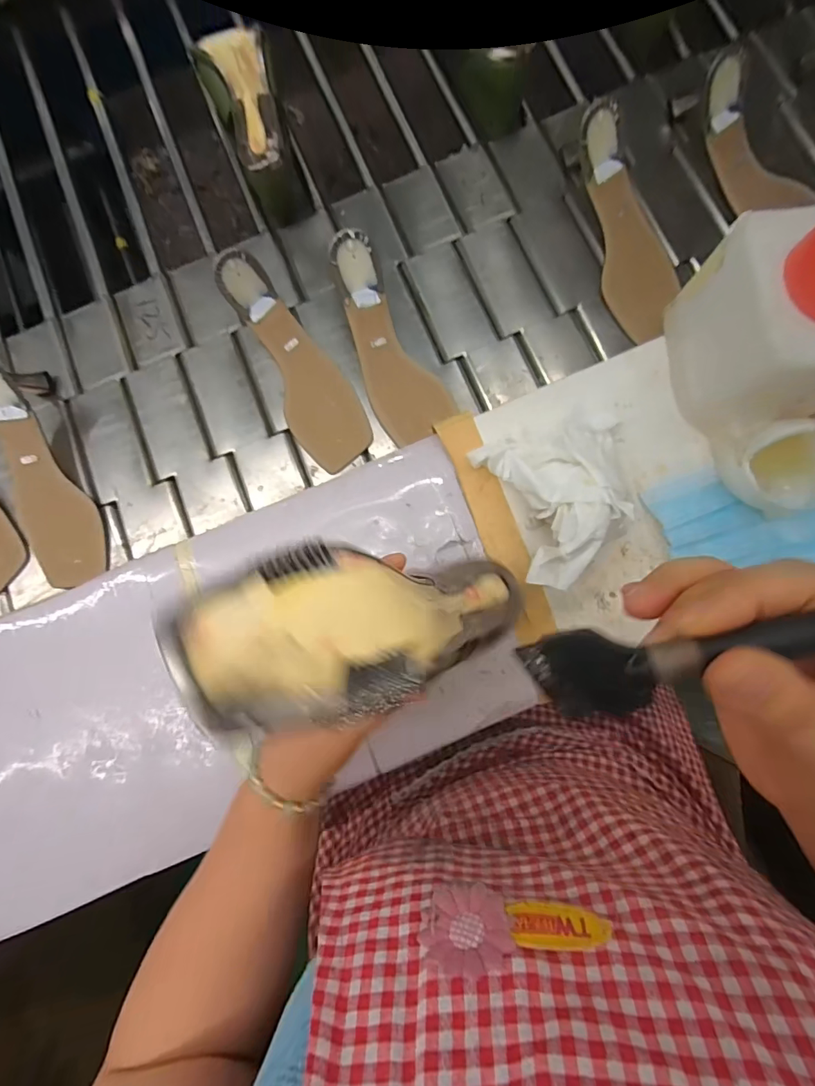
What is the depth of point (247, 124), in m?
0.467
